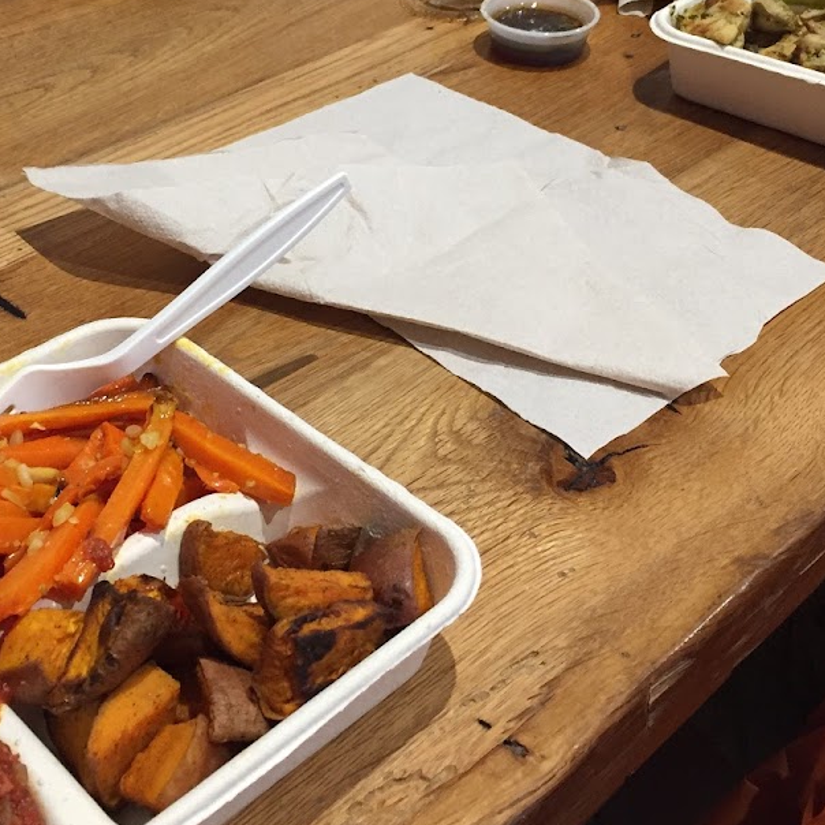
Give an estimate of the distance between the white plastic fork at <178, 310> and the folded white napkin at <485, 246>.
(A) 331 millimeters
(B) 212 millimeters
(C) 517 millimeters
(D) 136 millimeters
=> D
Estimate depth: the folded white napkin at <485, 246>.
(A) 643 millimeters
(B) 987 millimeters
=> A
